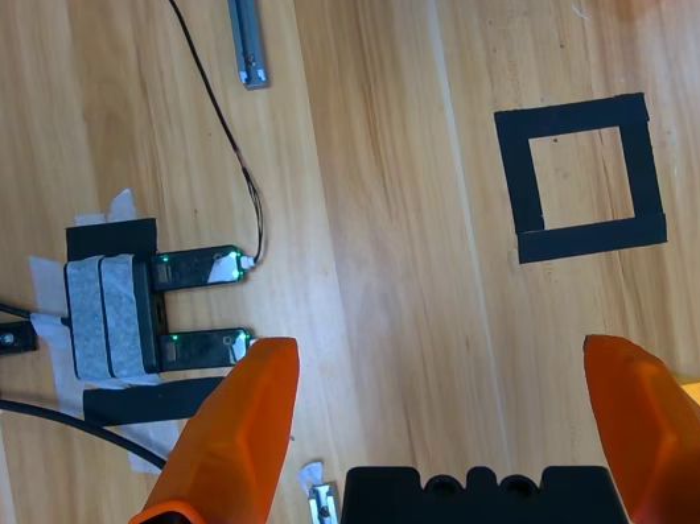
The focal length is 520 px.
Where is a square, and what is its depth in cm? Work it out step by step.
Pixel: (591, 238)
Opposite edges: (570, 103), (592, 253)
Size in the image = √((592 − 570)² + (253 − 103)²) = 152 px
True size ≈ 10.1 cm
Distance = focal length × true size ÷ size in the image = 520 × 10.1 ÷ 152 = 34.6 cm
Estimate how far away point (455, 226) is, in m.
0.34
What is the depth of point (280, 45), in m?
0.33
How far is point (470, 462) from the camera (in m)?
0.34
